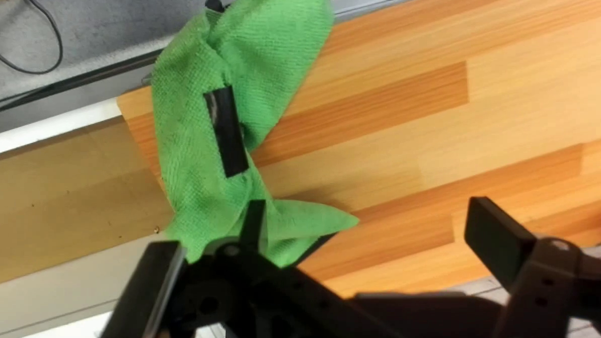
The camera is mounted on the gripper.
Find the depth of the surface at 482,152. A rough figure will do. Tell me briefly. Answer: The surface at 482,152 is at a depth of 27 cm.
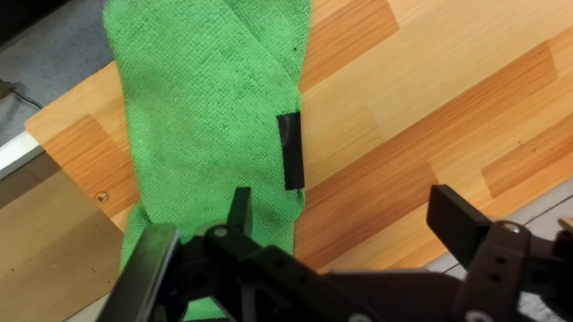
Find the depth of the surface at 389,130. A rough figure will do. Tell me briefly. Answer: The surface at 389,130 is at a depth of 22 cm.
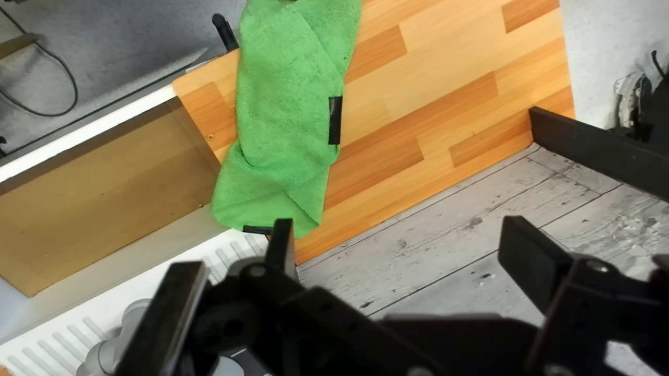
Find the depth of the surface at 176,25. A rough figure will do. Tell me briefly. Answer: The surface at 176,25 is at a depth of 85 cm.
